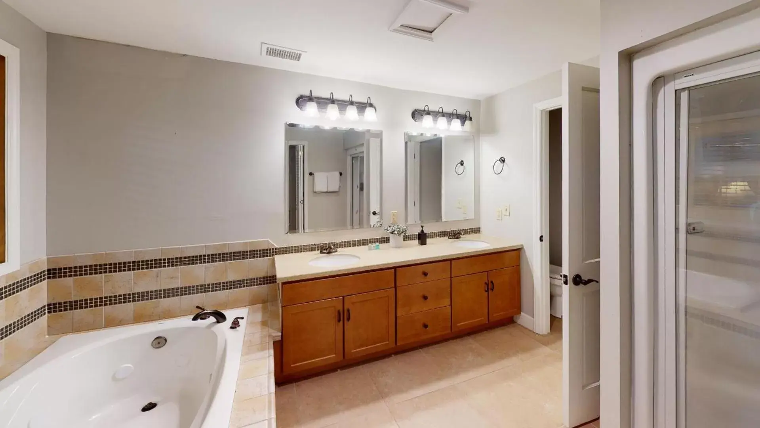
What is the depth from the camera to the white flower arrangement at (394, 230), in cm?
277.0
